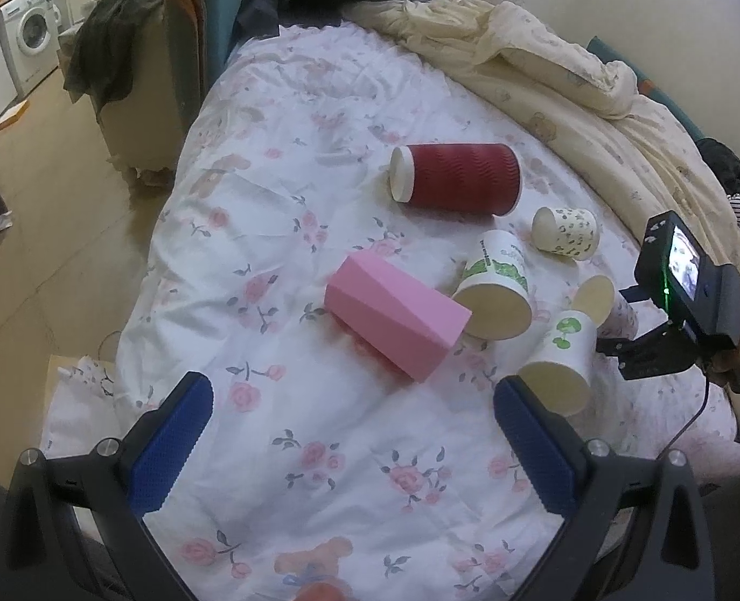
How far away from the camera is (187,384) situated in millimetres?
94

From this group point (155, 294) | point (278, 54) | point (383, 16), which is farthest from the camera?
point (383, 16)

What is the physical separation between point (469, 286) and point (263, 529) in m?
0.23

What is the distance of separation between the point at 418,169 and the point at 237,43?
1.439ft

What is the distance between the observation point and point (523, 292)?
9.47 inches

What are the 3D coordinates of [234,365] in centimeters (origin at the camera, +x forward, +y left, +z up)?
(21.0, 9.1, -4.5)

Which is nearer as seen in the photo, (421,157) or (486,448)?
(486,448)

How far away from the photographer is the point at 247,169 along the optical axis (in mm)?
273

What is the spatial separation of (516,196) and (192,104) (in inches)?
19.16

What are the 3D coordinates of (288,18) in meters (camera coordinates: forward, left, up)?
(0.544, 0.179, 0.653)

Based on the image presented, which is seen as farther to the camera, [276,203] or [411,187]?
[411,187]

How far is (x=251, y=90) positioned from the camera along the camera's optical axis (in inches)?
14.23

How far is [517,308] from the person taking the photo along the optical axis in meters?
0.25

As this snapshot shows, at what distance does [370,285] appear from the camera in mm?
228

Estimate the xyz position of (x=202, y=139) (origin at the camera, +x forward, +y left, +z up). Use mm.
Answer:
(342, 210, 201)

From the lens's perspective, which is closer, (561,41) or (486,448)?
(486,448)

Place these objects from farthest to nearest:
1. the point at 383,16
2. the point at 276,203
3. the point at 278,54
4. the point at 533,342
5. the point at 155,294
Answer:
1. the point at 383,16
2. the point at 278,54
3. the point at 533,342
4. the point at 276,203
5. the point at 155,294

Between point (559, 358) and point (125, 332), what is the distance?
1.113 feet

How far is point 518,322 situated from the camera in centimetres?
25.7

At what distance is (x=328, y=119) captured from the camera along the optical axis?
0.39 m

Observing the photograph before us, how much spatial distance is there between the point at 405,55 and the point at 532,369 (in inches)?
25.67

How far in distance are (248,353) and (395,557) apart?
0.18 metres

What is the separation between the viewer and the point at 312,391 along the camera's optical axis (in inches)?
8.77
